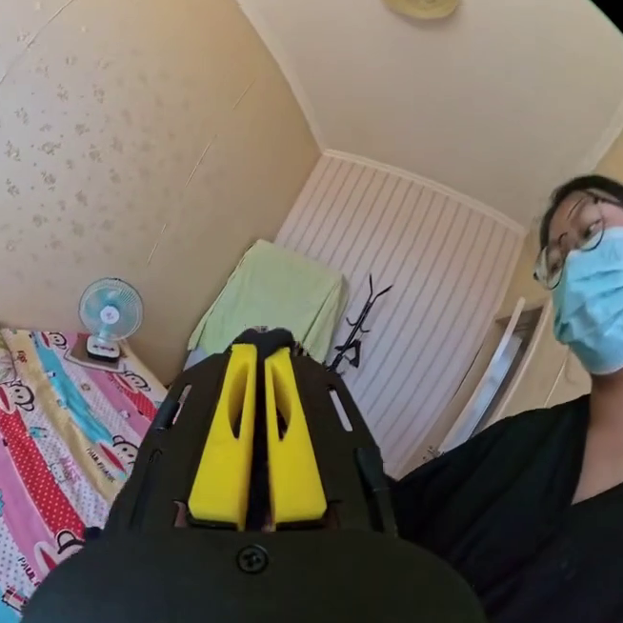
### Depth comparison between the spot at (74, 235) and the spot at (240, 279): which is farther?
spot at (240, 279)

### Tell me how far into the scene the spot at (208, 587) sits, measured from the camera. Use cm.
3

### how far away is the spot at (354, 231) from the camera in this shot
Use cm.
219

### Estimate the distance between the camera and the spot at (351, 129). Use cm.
194

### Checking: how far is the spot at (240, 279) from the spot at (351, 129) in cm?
153

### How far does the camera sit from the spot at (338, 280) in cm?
190

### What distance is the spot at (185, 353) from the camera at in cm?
195

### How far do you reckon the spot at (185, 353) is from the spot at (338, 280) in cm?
130

